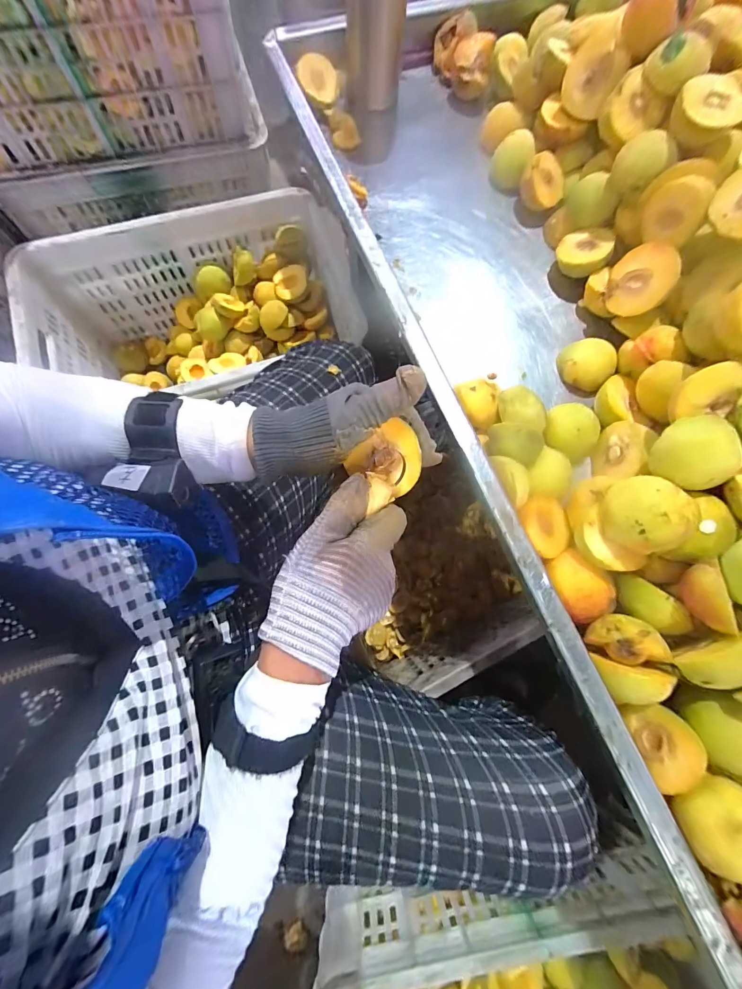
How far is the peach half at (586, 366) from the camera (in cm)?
42.7
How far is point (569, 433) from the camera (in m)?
0.381
